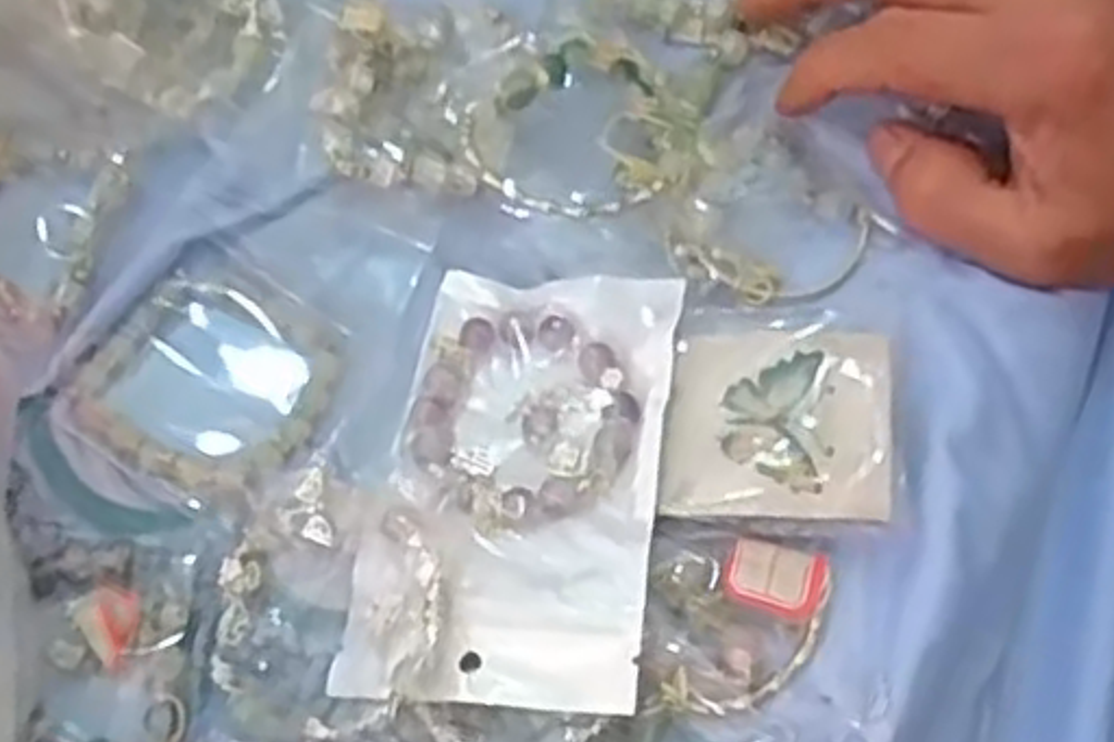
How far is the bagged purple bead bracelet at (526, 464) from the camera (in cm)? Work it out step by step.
Endpoints: (531, 286), (483, 706)
True size ≈ 10.8 cm
Size in pixels = √((531 - 483)² + (706 - 286)²) = 423 px
Focal length ≈ 1300 px
Distance = focal length × true size / size in pixels = 1300 × 10.8 / 423 = 33.2 cm
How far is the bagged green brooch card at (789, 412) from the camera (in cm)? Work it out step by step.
Endpoints: (665, 424), (891, 424)
True size ≈ 5.9 cm
Size in pixels = 891 - 665 = 226 px
Distance = focal length × true size / size in pixels = 1300 × 5.9 / 226 = 33.9 cm
